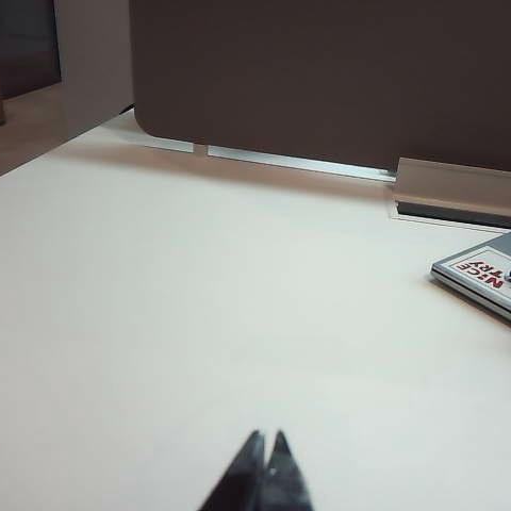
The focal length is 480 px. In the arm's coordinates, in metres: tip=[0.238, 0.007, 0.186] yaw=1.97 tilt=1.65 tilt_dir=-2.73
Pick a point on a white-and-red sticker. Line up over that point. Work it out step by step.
White-and-red sticker: at (488, 273)
Spot straight below the gripper: below the picture
Offset right in the picture ~ 0.198 m
Offset up in the picture ~ 0.380 m
Picture right, in the arm's axes = (cos(yaw), sin(yaw)) = (cos(1.97), sin(1.97)) = (-0.389, 0.921)
Picture up, in the arm's axes = (-sin(yaw), cos(yaw)) = (-0.921, -0.389)
Move = offset right * picture right + offset up * picture up = 0.198 * (-0.389, 0.921) + 0.380 * (-0.921, -0.389) = (-0.427, 0.035) m
Target = tip + move = (0.238, 0.007) + (-0.427, 0.035) = (-0.189, 0.042) m
Distance to move = sqrt((-0.427)**2 + 0.035**2) = 0.428 m
Lined up to begin with (within 0.02 m)? 0.428 >= 0.02, so no
